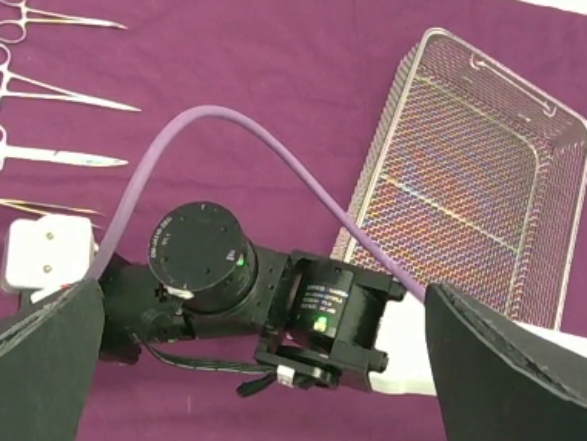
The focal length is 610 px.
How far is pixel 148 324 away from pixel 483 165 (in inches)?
19.11

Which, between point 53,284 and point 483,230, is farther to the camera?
point 483,230

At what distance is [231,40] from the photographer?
658 mm

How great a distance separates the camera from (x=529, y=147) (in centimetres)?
77.5

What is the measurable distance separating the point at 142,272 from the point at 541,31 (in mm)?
696

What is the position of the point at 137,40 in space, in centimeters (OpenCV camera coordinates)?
(-15.9, -18.3, 61.6)

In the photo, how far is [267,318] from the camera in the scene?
14.94 inches

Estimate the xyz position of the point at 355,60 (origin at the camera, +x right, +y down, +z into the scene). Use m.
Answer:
(0.072, -0.187, 0.714)

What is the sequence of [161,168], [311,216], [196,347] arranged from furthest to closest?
[311,216]
[161,168]
[196,347]

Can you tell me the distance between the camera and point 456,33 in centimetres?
78.8

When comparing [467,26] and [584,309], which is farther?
[467,26]

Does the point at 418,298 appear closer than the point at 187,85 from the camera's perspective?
Yes

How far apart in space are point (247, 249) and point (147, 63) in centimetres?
34.0

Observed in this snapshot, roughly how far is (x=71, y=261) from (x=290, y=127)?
35.7 centimetres

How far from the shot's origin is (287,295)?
39.7 cm

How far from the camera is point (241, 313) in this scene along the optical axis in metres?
0.37

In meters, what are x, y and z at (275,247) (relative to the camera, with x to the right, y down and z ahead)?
(-0.019, 0.027, 0.610)

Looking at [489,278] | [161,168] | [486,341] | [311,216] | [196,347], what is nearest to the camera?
[486,341]

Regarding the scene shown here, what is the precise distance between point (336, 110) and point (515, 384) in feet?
2.00

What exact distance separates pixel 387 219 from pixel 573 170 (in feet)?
0.82

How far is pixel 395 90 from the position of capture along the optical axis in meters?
0.70

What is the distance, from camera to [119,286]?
40.8 centimetres

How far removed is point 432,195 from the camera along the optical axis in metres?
0.70
